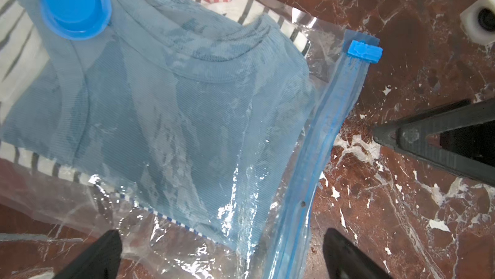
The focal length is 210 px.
(1) Please estimate how far the round blue valve cap located at (73, 7) lies ahead of the gripper tips along its pointing axis. In millimetres, please.
Solution: Approx. 116 mm.
(2) Robot self-check: advance 100 mm in gripper direction; still short of the small blue slider clip located at (364, 51)? True or false?
Solution: true
(3) What direction, left or right, puts the gripper in line with the small blue slider clip located at (364, 51)?
Solution: That's right.
(4) Work out how far left or right the round blue valve cap located at (73, 7) is from the claw. In millimetres, please.
Solution: 112 mm left, approximately.
